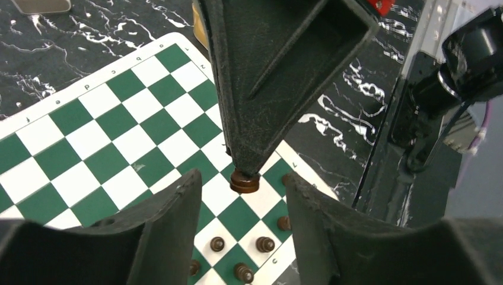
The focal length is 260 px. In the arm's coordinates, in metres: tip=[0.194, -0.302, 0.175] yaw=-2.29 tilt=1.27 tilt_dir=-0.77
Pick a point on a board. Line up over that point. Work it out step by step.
Board: at (105, 142)
Going straight down, the gripper lands at: (242, 175)
Offset right in the image ≈ -0.137 m
Offset up in the image ≈ 0.076 m
Image right, in the arm's axes = (cos(yaw), sin(yaw)) = (cos(-2.29), sin(-2.29)) = (-0.659, -0.752)
Image up, in the arm's axes = (-sin(yaw), cos(yaw)) = (0.752, -0.659)
Move = offset right · image right + offset up · image up = -0.137 · (-0.659, -0.752) + 0.076 · (0.752, -0.659) = (0.147, 0.053) m
Target = tip + move = (0.194, -0.302) + (0.147, 0.053) = (0.341, -0.249) m
Distance to move = √(0.147² + 0.053²) = 0.156 m
Lined up before the move (within 0.02 m)? 0.156 ≥ 0.02, so no
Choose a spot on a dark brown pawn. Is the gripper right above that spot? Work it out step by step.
Dark brown pawn: at (264, 243)
Going straight down, the gripper lands at: (242, 175)
Offset right in the image ≈ 0.049 m
Offset up in the image ≈ -0.034 m
Image right, in the arm's axes = (cos(yaw), sin(yaw)) = (cos(-2.29), sin(-2.29)) = (-0.659, -0.752)
Image up, in the arm's axes = (-sin(yaw), cos(yaw)) = (0.752, -0.659)
Move = offset right · image right + offset up · image up = 0.049 · (-0.659, -0.752) + (-0.034) · (0.752, -0.659) = (-0.058, -0.014) m
Target = tip + move = (0.194, -0.302) + (-0.058, -0.014) = (0.136, -0.316) m
Distance to move = √((-0.058)² + (-0.014)²) = 0.060 m
Lined up (within 0.02 m)? 0.060 ≥ 0.02, so no
